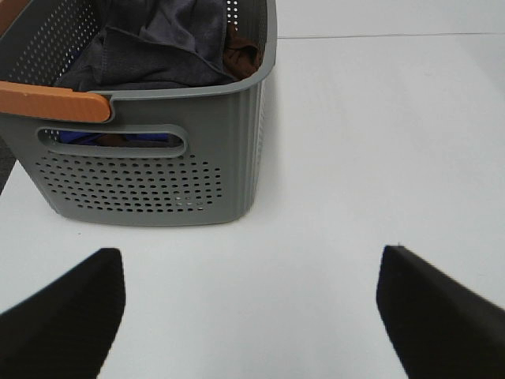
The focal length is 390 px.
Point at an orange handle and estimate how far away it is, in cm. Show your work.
Pixel: (51, 103)
Opposite edges: (53, 119), (57, 87)
Apparent span = √((57 - 53)² + (119 - 87)²) = 32 px
True span ≈ 2.5 cm
Depth = focal length · true span / apparent span = 390 · 2.5 / 32 = 30.5 cm
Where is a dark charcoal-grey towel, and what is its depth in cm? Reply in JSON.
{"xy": [151, 46], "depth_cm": 44.4}
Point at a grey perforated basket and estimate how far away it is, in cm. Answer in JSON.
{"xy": [158, 170], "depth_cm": 34.9}
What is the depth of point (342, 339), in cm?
35.4
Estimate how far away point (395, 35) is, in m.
0.720
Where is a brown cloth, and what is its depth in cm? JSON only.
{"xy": [241, 56], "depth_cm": 57.3}
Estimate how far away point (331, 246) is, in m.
0.418
